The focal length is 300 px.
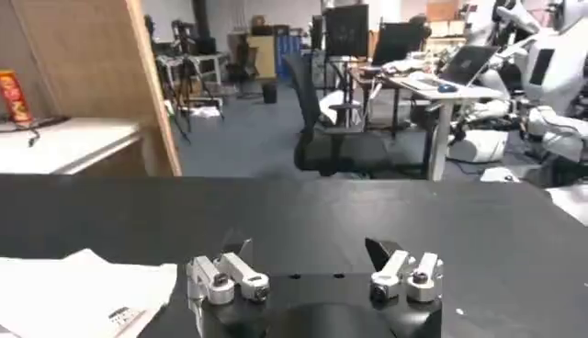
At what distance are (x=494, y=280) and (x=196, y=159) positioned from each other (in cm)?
307.1

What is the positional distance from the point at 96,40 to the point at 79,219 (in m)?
1.156

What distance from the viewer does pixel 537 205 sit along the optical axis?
52.8cm

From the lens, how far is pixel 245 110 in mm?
5059

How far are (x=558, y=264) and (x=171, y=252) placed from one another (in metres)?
0.542

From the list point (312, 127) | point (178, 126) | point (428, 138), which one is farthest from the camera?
point (178, 126)

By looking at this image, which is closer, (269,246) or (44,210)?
(269,246)

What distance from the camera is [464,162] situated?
2.594 m

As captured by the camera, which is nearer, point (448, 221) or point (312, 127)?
point (448, 221)

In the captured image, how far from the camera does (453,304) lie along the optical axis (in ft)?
1.127

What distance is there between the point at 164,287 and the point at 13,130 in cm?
130.0

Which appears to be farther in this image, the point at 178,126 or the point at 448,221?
the point at 178,126

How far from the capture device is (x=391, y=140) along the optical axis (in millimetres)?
3294

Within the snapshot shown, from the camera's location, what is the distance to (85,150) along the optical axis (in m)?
0.958

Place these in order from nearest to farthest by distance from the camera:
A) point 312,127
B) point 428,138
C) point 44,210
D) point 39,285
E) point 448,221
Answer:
point 39,285
point 448,221
point 44,210
point 312,127
point 428,138

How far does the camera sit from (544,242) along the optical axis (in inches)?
17.17

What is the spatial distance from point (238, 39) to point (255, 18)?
0.580 m

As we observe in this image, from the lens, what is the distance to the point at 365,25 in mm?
2116

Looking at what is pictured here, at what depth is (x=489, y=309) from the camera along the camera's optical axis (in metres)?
0.336

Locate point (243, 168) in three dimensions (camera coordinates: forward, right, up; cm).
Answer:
(289.4, -50.3, 4.2)

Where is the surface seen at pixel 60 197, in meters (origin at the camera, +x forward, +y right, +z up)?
(0.638, -0.509, -0.052)

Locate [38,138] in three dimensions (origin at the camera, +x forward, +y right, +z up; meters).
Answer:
(1.075, -0.938, 0.126)

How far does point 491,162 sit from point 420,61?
3.810 ft
